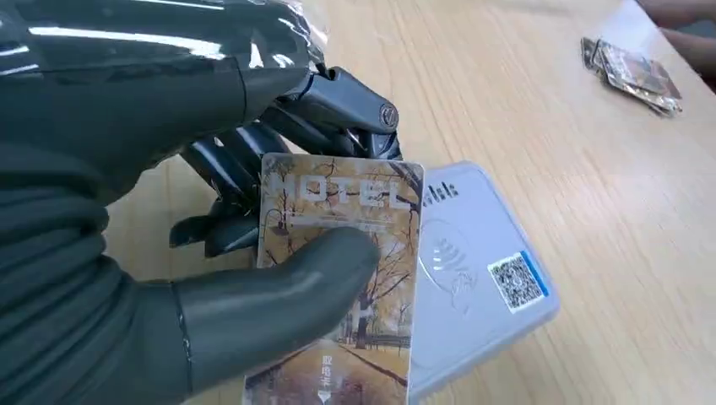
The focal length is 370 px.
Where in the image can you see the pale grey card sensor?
(478, 282)

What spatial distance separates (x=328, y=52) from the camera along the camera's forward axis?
26.7cm

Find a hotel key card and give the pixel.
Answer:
[388,291]

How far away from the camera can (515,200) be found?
0.781 feet

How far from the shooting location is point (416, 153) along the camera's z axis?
0.24 m
